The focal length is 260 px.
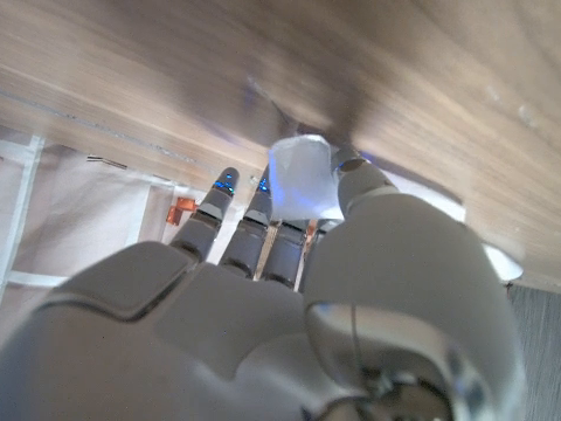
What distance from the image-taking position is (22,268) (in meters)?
0.46

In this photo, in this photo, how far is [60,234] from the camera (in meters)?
0.48

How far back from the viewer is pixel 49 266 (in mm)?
468

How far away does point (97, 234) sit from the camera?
0.49 meters

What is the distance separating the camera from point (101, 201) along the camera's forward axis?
50.0 cm
